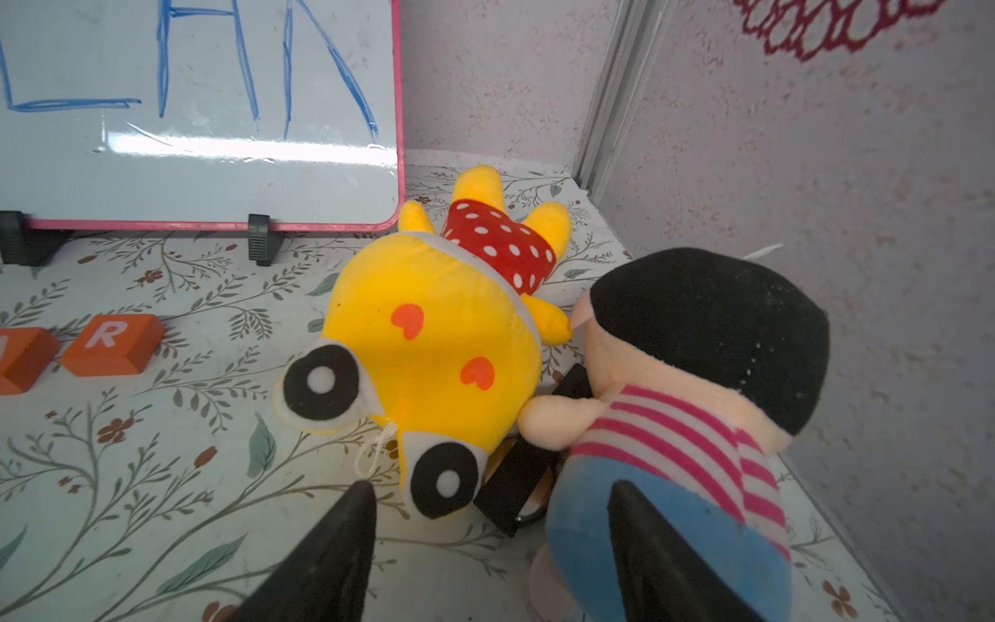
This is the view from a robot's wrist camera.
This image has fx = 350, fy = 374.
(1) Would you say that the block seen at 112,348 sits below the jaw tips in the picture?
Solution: No.
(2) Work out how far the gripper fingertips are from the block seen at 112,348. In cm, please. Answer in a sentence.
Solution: Distance is 22.5cm.
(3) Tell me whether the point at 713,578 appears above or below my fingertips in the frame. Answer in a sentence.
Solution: In the frame, the point at 713,578 is below the fingertips.
